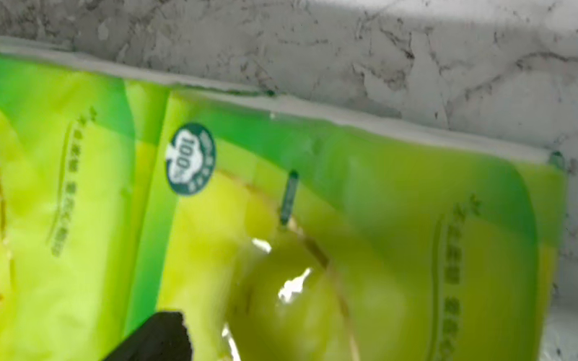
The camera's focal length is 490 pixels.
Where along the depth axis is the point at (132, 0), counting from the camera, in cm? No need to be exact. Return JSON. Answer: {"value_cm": 22}
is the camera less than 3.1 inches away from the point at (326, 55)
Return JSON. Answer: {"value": false}
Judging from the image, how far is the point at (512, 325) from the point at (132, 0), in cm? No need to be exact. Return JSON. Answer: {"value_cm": 20}
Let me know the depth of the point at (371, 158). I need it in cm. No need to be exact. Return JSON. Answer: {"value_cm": 10}
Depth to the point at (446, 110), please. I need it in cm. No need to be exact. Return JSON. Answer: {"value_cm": 16}
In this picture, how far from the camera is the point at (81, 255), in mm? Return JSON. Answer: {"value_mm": 142}
